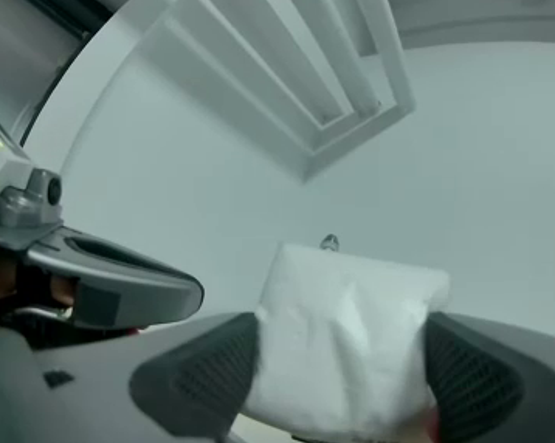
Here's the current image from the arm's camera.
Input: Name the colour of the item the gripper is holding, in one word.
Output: white
Input: Looking at this photo, what's the depth of the spot at [344, 339] (metres)? Number only.
Output: 0.084
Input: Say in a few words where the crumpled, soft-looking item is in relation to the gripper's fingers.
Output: between the two fingers
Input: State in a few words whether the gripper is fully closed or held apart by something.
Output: partly open, gripping an item
